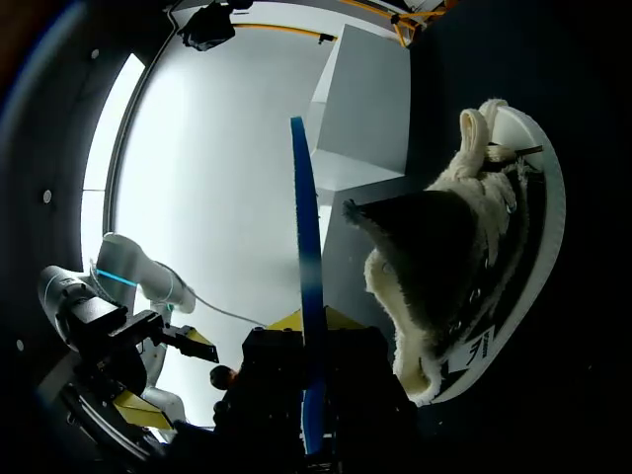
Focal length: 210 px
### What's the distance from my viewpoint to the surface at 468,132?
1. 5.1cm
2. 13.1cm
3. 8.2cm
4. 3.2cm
3

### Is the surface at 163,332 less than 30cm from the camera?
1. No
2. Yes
2

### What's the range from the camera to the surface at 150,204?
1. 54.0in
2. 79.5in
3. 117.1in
1

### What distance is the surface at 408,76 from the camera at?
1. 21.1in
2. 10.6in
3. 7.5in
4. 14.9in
2

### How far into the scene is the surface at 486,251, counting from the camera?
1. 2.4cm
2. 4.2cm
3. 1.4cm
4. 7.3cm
4

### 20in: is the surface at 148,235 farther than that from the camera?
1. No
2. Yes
2

